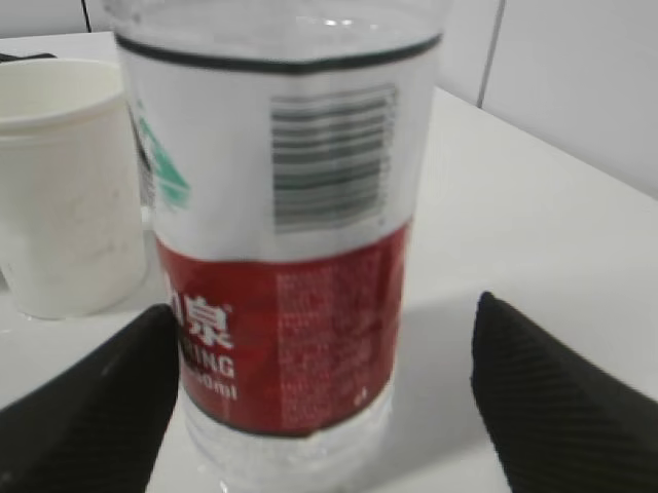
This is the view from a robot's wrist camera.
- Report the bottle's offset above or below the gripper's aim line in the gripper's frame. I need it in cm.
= up by 5.6
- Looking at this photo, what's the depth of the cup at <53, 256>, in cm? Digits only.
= 20.0
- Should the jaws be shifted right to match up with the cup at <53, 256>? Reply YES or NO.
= NO
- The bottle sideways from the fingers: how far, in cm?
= left by 0.7
